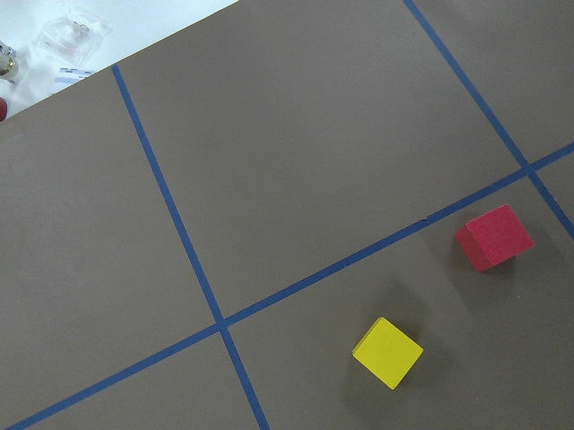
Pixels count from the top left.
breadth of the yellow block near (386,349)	52 mm
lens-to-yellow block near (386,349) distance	410 mm
